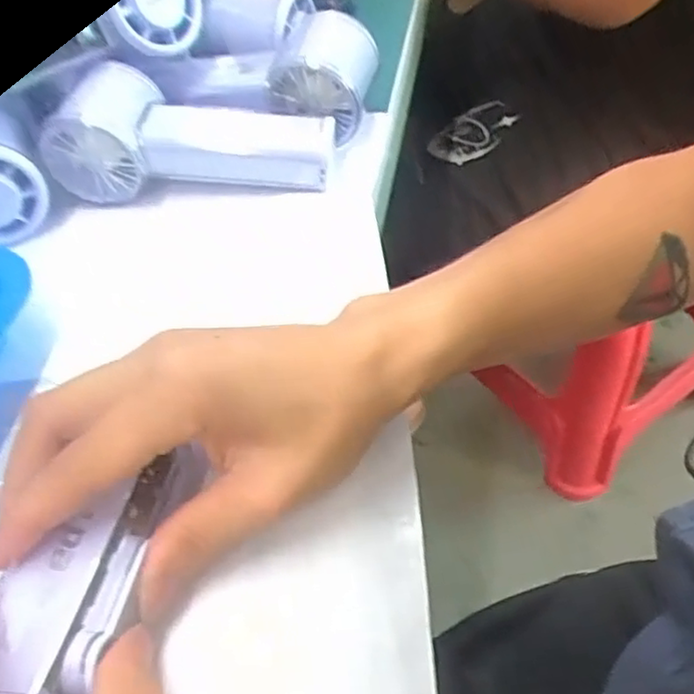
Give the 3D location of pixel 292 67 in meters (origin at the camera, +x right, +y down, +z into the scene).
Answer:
(-0.028, -0.145, 0.362)

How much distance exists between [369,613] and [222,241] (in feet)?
0.78

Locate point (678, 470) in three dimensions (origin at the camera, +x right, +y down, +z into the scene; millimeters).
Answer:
(474, 176, 1000)

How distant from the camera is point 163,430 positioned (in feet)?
0.69

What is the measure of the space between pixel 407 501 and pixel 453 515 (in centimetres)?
78.2

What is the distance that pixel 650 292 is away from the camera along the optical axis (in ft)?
1.02

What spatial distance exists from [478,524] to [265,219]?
29.85 inches

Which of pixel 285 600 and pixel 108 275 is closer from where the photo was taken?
pixel 285 600

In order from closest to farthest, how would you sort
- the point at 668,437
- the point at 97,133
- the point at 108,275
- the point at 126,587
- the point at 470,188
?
the point at 126,587
the point at 97,133
the point at 108,275
the point at 470,188
the point at 668,437

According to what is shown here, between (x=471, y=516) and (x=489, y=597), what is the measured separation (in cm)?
11.7

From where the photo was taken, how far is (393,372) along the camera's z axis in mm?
244

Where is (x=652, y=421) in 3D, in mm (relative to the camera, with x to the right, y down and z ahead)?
(430, 105, 986)

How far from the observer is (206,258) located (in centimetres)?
42.2

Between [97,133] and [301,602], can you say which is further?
[97,133]

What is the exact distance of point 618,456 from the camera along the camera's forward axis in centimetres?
100.2

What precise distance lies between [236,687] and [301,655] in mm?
24

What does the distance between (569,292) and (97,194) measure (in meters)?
0.25

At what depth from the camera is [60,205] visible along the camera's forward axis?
0.38 meters

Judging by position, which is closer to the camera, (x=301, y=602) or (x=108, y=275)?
(x=301, y=602)

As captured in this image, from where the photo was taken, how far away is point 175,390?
21.3cm

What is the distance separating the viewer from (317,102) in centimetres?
37.5

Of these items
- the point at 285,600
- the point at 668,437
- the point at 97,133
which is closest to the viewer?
the point at 285,600

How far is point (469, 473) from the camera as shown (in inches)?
40.49
